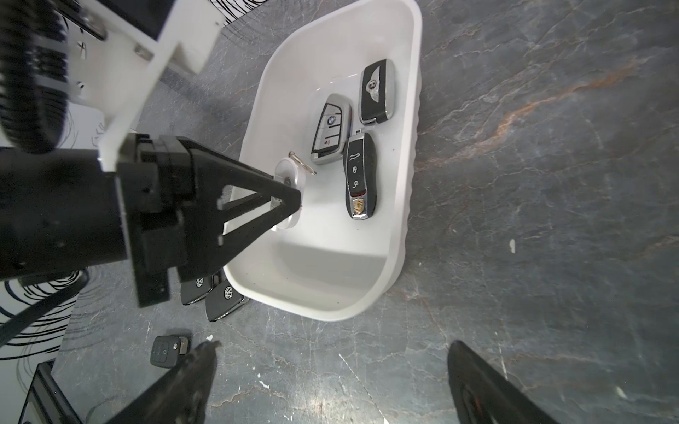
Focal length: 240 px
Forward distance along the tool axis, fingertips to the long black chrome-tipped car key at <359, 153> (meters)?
0.156 m.
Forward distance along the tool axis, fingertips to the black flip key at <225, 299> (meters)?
0.135 m.
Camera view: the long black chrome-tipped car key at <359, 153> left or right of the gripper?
Right.
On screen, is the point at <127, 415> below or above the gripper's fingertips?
Below.
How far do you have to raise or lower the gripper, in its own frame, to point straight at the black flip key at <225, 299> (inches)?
Down: 4.5 in.
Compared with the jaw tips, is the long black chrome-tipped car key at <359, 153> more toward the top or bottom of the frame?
Top.
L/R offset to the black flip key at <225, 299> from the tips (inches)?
Left: 4.8 in.
